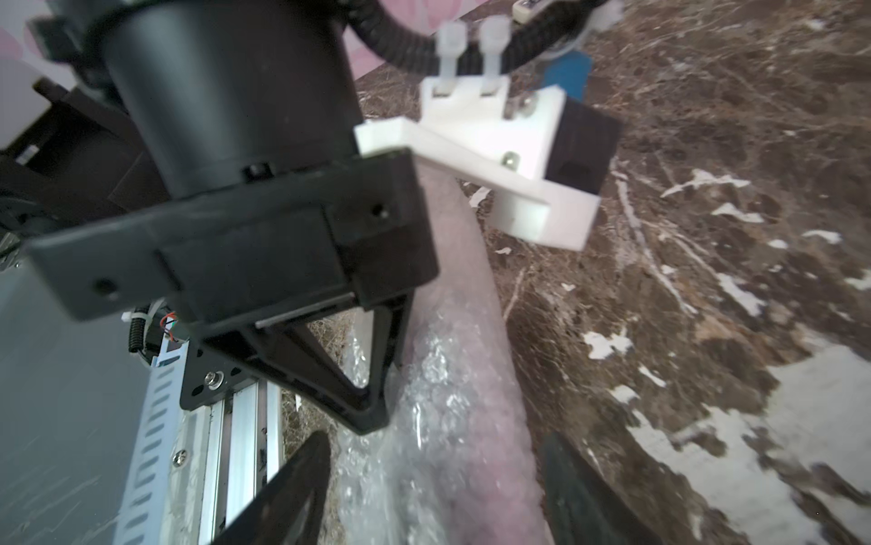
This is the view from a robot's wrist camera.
The axial distance from the jaws to the bubble wrap at (x=452, y=414) is 1.7cm.
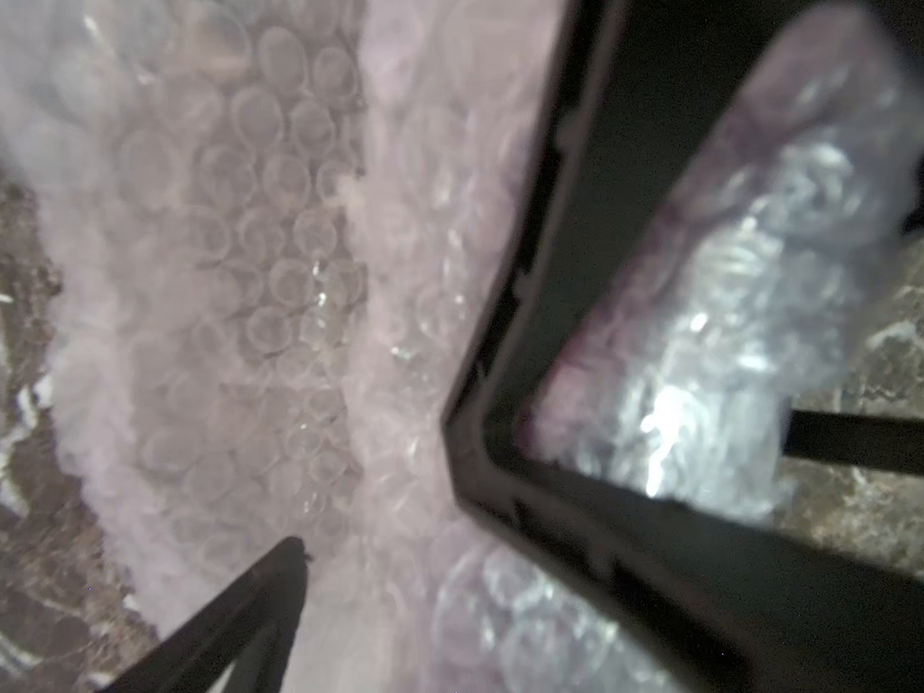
The axial distance from the jaws to the bubble wrap at (x=238, y=270) is 3.1cm.
